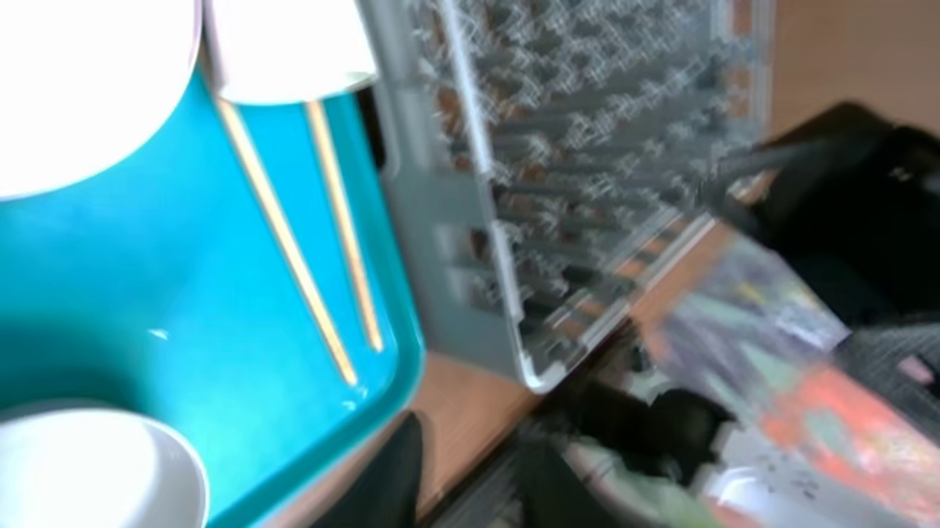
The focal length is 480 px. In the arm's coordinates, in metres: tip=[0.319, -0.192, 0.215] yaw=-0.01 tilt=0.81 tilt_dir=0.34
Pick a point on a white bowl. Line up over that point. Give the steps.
White bowl: at (103, 470)
Where the gripper would land: (176, 266)
Gap right in the image ≈ -0.043 m
Gap up in the image ≈ -0.097 m
Image right, in the arm's axes = (cos(yaw), sin(yaw)) = (cos(-0.01), sin(-0.01)) = (1.000, -0.010)
Image up, in the arm's axes = (-sin(yaw), cos(yaw)) = (0.010, 1.000)
Move = gap right * image right + gap up * image up = -0.043 * (1.000, -0.010) + (-0.097) * (0.010, 1.000) = (-0.044, -0.097) m
New position = tip + move = (0.319, -0.192) + (-0.044, -0.097) = (0.275, -0.289) m
Length of the move = sqrt((-0.044)^2 + (-0.097)^2) = 0.107 m
Lined up already (within 0.02 m)? 0.107 >= 0.02, so no
